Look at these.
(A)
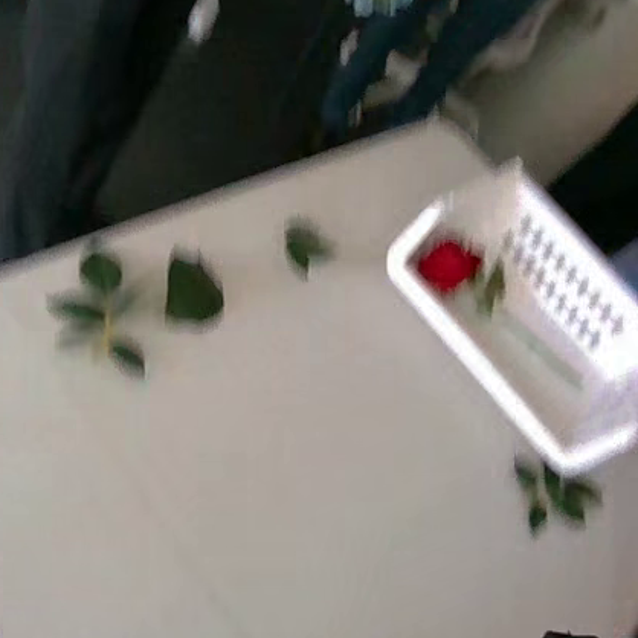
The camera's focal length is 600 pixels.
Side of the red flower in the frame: right.
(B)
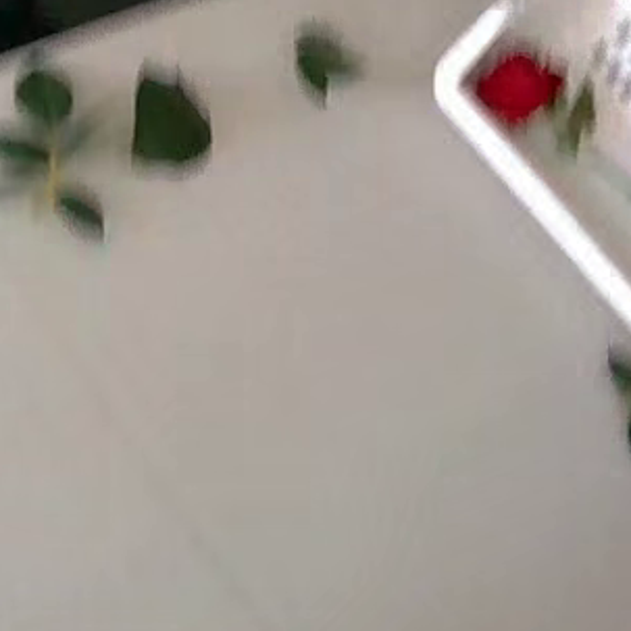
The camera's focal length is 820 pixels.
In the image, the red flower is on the right.
